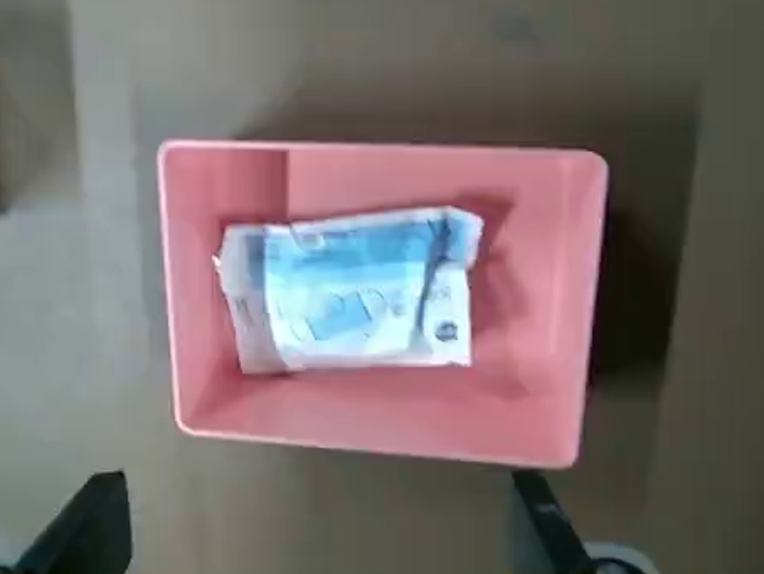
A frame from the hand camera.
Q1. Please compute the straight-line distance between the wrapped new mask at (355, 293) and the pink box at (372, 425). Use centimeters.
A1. Somewhere around 11.1 cm.

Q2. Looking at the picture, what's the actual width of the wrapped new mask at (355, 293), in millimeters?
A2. My estimate is 141 mm.

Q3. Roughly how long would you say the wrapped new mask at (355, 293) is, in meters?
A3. I'd put the wrapped new mask at (355, 293) at 0.221 m.

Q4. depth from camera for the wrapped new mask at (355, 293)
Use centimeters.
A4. Depth: 56.5 cm.

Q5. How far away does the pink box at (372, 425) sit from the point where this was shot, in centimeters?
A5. About 54.5 cm.

